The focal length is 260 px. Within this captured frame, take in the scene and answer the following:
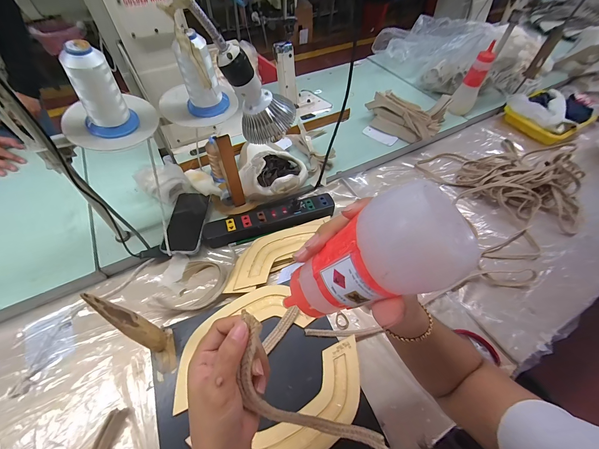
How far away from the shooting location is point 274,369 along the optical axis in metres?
0.44

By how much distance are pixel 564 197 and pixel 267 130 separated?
742 mm

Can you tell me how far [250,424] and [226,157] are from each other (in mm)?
423

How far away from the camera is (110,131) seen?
15.75 inches

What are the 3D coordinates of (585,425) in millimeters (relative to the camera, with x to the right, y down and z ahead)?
(236, 166, 217)

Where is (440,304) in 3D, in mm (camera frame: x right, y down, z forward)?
(278, 158, 521)

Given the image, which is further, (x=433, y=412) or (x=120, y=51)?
(x=120, y=51)

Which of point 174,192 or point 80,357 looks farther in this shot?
point 174,192

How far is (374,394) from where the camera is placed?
439mm

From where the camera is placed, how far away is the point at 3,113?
34.1 cm

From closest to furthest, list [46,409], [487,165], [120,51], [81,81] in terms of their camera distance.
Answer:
[81,81], [46,409], [120,51], [487,165]

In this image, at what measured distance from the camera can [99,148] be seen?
1.271 ft

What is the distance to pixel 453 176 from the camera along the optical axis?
2.393 feet

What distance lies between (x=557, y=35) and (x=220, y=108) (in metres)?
1.01

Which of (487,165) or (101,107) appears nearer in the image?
(101,107)

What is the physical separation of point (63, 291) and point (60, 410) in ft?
0.69

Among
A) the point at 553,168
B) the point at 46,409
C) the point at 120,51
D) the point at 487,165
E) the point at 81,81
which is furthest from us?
the point at 487,165

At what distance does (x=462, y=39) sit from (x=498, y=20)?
440 millimetres

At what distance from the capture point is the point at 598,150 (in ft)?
2.55

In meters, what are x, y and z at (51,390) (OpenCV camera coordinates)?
(-0.407, 0.273, 0.433)

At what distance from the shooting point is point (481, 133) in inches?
33.20

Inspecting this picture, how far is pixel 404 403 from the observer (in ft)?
1.41

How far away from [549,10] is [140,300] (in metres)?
1.89
